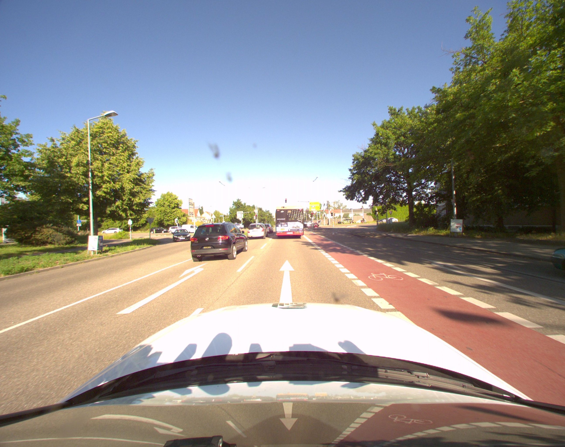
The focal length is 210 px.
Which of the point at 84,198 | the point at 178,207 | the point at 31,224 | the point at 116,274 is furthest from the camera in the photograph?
the point at 178,207

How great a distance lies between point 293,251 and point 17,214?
27.2 metres

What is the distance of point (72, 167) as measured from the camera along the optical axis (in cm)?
1358

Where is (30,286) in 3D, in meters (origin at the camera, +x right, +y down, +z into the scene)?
(-8.13, 2.00, 6.71)

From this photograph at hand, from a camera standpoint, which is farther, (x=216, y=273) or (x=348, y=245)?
(x=348, y=245)

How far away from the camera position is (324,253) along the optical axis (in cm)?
1032

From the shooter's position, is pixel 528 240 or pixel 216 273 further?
pixel 528 240

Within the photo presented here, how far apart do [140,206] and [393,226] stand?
2419 cm

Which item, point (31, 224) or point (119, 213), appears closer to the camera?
point (119, 213)

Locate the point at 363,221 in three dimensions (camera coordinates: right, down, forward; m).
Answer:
(22.45, -0.12, 61.83)

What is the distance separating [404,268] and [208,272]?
6.41 metres

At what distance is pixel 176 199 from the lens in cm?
6802

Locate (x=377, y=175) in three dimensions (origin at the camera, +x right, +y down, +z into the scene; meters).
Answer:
(10.28, -5.21, 23.87)

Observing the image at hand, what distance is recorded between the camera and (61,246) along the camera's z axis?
18597 millimetres

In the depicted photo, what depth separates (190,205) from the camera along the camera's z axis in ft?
138

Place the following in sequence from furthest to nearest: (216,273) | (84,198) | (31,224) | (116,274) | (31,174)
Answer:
1. (31,224)
2. (31,174)
3. (84,198)
4. (116,274)
5. (216,273)

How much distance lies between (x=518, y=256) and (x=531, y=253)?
0.61 metres

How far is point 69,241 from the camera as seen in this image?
19298mm

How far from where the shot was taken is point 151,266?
9.01 meters

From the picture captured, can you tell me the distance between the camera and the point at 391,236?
1806 centimetres

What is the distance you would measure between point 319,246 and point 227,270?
7.01m

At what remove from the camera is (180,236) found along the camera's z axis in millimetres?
23762

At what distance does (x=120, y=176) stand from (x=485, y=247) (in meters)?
21.9
